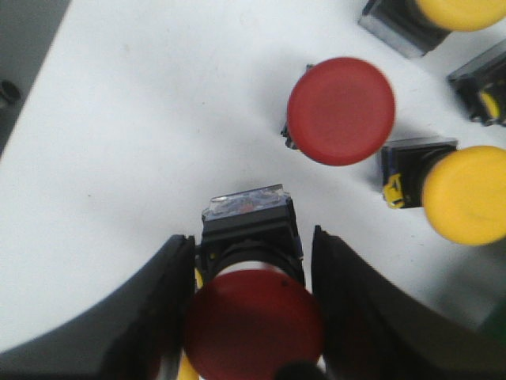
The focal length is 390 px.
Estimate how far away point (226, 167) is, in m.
0.219
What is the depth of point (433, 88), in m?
0.207
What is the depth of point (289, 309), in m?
0.098
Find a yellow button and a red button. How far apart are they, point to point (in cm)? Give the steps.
Yellow button: at (464, 186), depth ≈ 14.2 cm
Red button: at (341, 103), depth ≈ 13.7 cm
Difference in the image plane ≈ 5.4 cm
Depth difference = 14.2 − 13.7 = 0.5 cm
Distance = √(difference in the image plane² + depth difference²) = √(5.4² + 0.5²) = 5.4 cm
